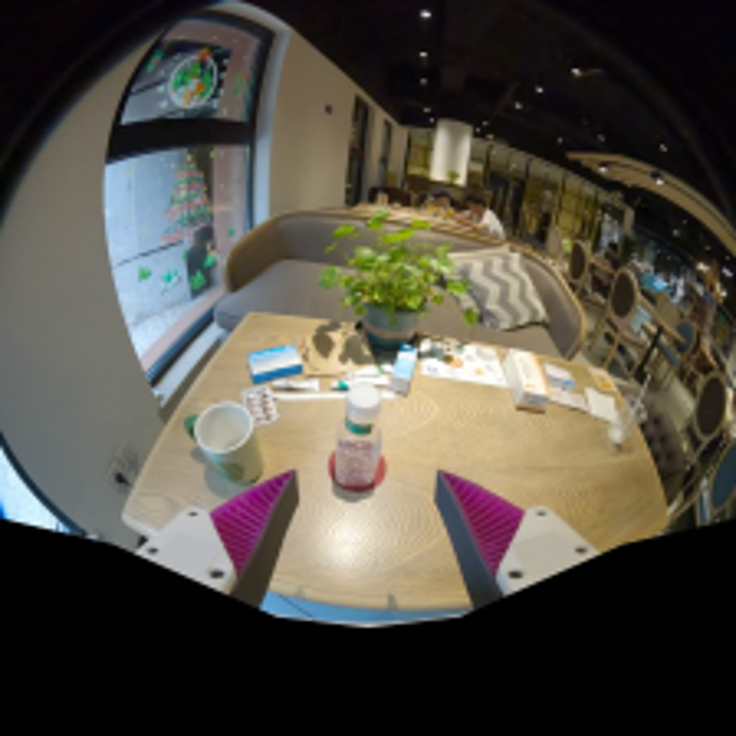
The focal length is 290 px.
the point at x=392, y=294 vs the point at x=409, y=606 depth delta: 11.5 in.
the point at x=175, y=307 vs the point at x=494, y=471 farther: The point at x=175, y=307.
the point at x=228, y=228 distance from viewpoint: 54.3 in.
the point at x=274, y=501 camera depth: 4.5 in.
